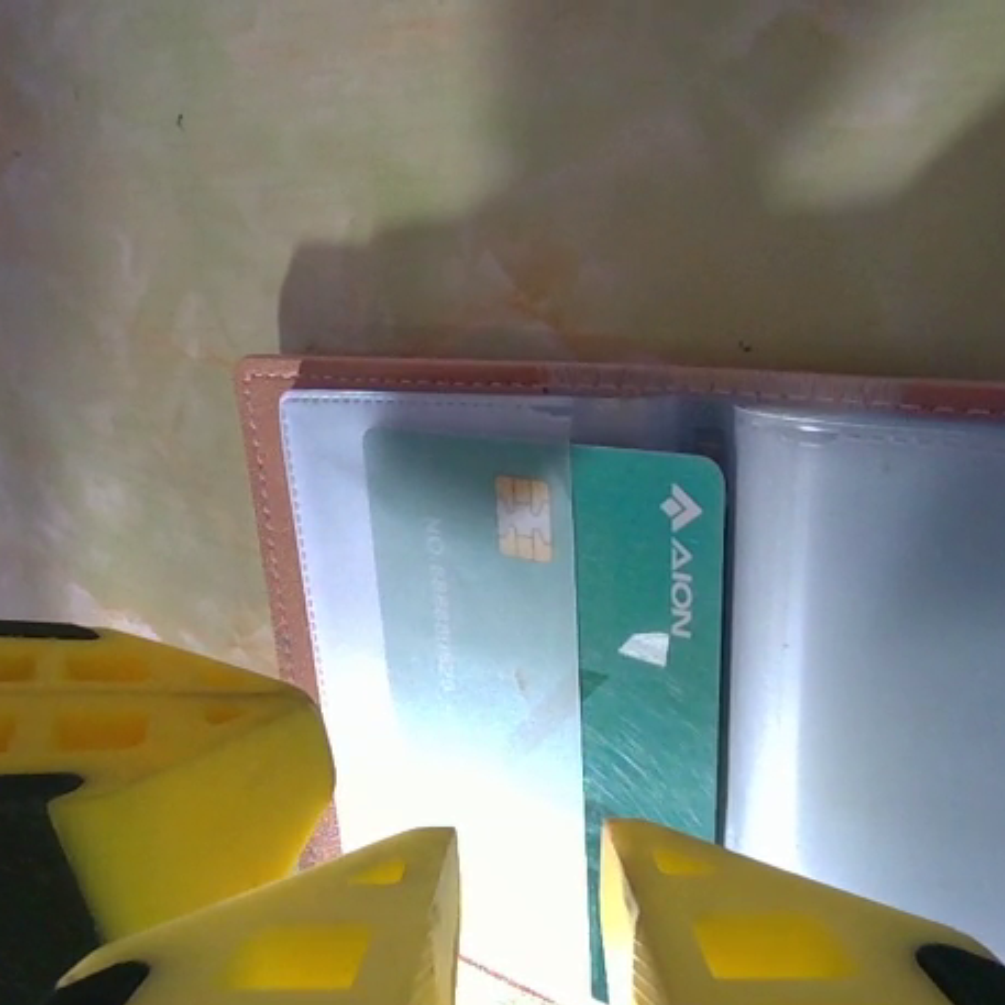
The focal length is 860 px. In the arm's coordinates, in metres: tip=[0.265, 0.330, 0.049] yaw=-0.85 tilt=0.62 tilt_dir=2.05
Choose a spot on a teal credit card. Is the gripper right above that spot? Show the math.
Teal credit card: pixel (647, 506)
Going straight down, the gripper lands at: (636, 759)
Error right in the image ≈ 0.001 m
Error up in the image ≈ 0.035 m
Image right, in the arm's axes = (cos(yaw), sin(yaw)) = (cos(-0.85), sin(-0.85)) = (0.660, -0.751)
Image up, in the arm's axes = (-sin(yaw), cos(yaw)) = (0.751, 0.660)
Move = error right · image right + error up · image up = 0.001 · (0.660, -0.751) + 0.035 · (0.751, 0.660) = (0.027, 0.022) m
New position = tip + move = (0.265, 0.330) + (0.027, 0.022) = (0.292, 0.352) m
Distance to move = √(0.027² + 0.022²) = 0.035 m
Lined up (within 0.02 m)? 0.035 ≥ 0.02, so no
